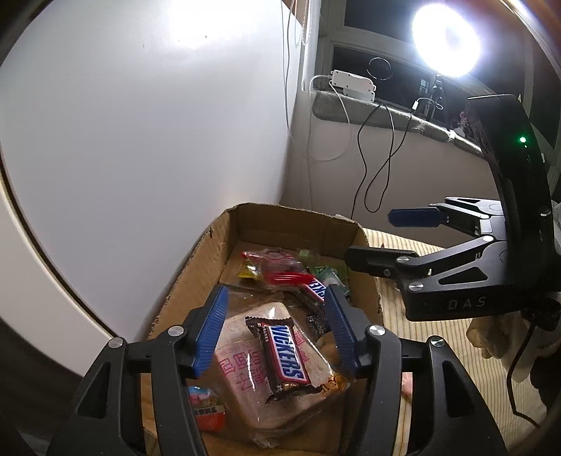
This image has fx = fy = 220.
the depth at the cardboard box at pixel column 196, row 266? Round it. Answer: 0.20 meters.
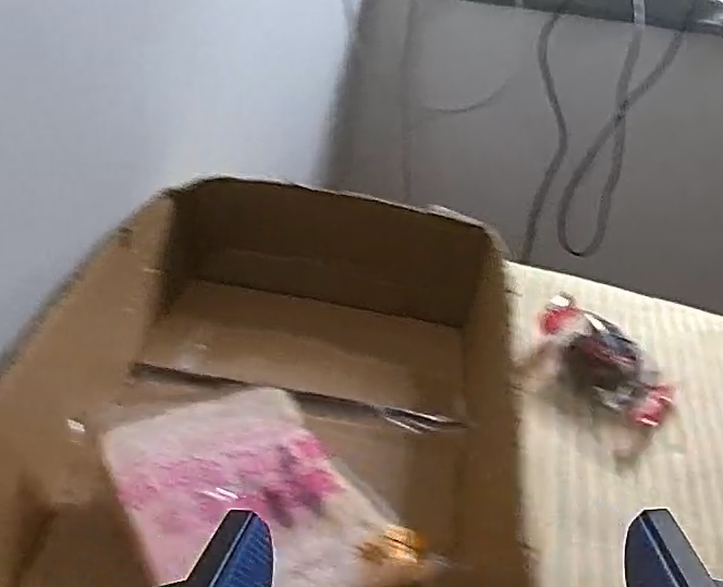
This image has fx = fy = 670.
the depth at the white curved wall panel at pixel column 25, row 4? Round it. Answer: 0.19 meters.
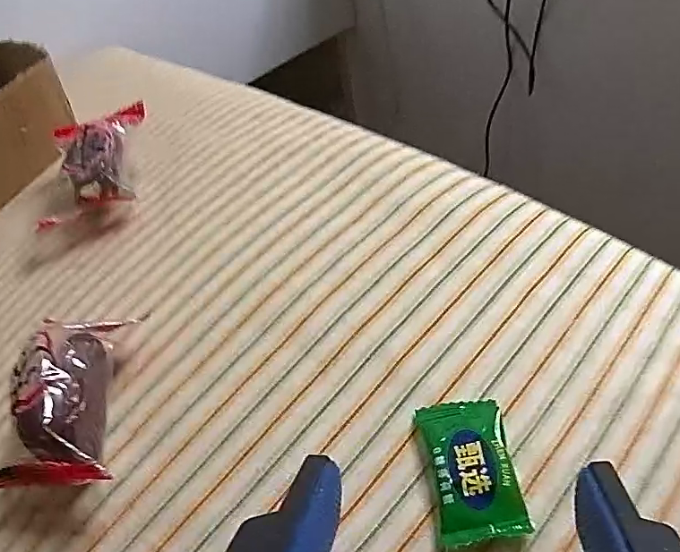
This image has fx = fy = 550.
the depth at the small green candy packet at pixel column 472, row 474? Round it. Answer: 0.14 meters.
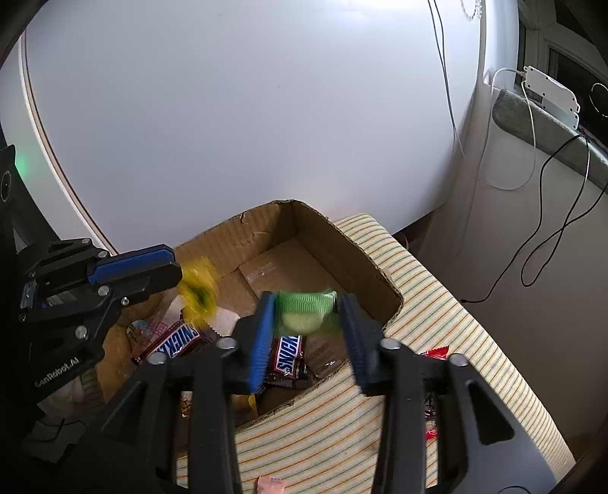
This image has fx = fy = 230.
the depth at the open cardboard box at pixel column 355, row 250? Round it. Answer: 0.20 meters.
